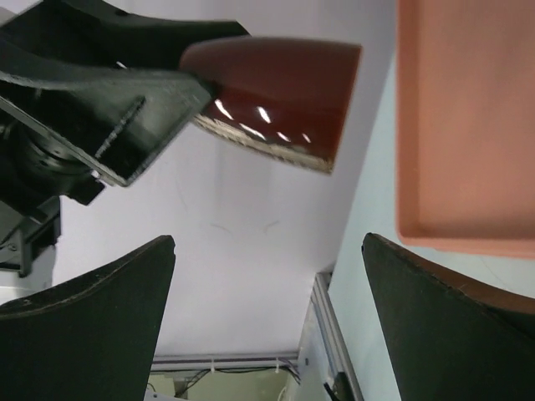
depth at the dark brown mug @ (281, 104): 15 cm.
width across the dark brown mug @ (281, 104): 7 cm.
